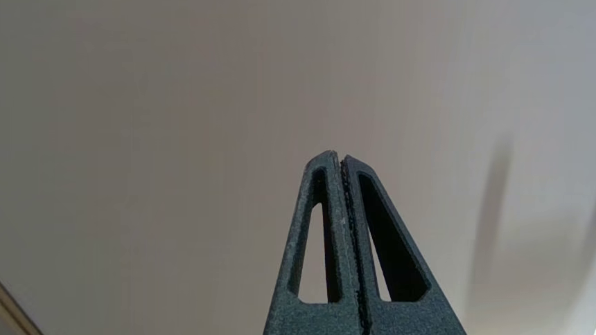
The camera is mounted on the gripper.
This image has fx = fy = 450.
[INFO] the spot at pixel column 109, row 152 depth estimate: 546 mm
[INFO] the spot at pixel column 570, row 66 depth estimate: 513 mm
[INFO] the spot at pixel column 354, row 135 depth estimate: 549 mm
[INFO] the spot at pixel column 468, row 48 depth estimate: 496 mm
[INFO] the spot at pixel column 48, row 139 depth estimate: 533 mm
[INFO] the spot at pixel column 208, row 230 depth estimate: 621 mm
